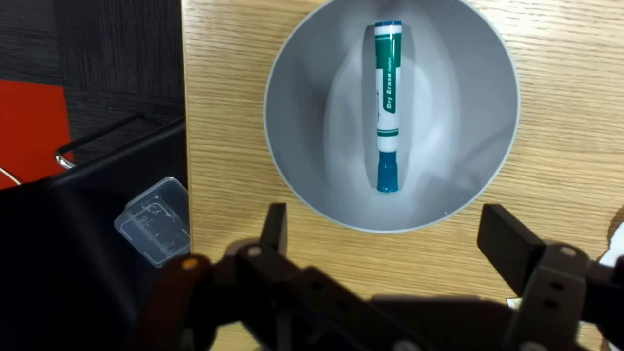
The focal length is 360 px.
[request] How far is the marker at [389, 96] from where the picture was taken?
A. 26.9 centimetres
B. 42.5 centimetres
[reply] A. 26.9 centimetres
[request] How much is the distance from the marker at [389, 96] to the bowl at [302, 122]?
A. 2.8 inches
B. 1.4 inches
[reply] A. 2.8 inches
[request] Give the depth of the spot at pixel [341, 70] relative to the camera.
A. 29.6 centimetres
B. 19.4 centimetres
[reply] A. 29.6 centimetres
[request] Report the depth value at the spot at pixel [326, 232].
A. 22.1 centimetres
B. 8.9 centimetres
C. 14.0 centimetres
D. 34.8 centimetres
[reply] D. 34.8 centimetres
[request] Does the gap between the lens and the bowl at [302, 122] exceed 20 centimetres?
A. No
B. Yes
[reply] B. Yes
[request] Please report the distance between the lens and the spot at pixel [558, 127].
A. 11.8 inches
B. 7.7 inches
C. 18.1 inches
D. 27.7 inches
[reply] A. 11.8 inches
